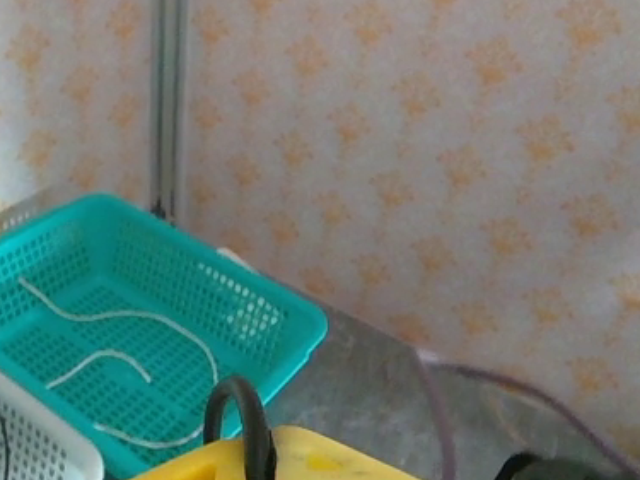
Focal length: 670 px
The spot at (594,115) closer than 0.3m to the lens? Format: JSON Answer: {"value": false}
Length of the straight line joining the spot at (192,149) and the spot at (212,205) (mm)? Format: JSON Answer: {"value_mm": 90}
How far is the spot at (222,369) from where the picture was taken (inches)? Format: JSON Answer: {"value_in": 29}
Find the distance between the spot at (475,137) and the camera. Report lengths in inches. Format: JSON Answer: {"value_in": 29}
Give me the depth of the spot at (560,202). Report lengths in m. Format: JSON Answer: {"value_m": 0.72}
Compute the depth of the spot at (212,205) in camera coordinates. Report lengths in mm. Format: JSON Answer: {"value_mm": 989}
